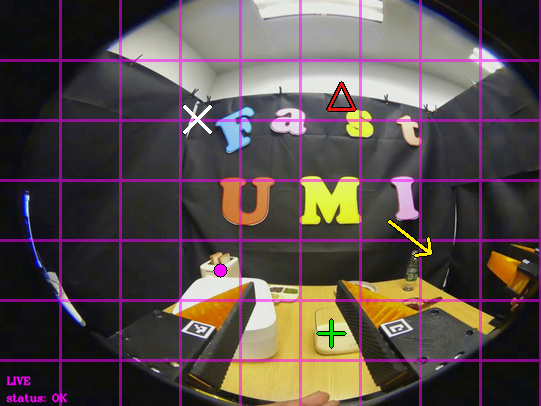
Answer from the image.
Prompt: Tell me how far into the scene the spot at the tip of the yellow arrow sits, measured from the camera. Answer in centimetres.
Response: 76

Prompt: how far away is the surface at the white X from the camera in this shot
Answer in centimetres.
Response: 114

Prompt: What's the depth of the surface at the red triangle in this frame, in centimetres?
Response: 103

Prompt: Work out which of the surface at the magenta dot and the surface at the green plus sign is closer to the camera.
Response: surface at the green plus sign

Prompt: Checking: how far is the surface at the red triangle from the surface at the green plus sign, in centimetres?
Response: 152

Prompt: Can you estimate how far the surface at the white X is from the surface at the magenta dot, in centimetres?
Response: 117

